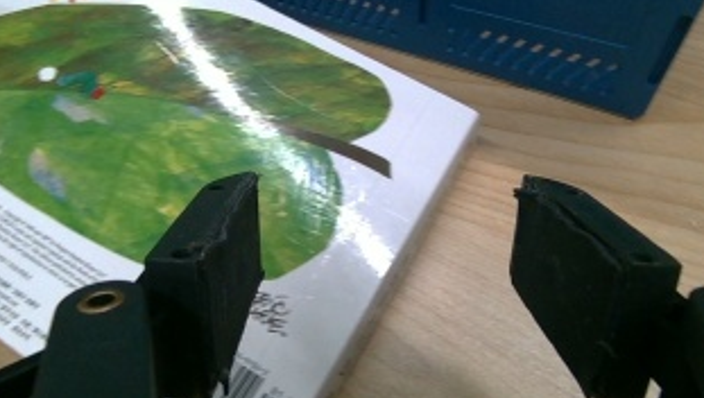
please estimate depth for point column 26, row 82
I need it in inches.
5.6 inches
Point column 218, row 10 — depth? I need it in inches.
6.7 inches
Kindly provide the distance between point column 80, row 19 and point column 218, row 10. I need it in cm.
4.5 centimeters
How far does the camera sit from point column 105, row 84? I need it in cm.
14.6 centimeters
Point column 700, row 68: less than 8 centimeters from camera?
No
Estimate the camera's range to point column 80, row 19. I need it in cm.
16.1 centimeters
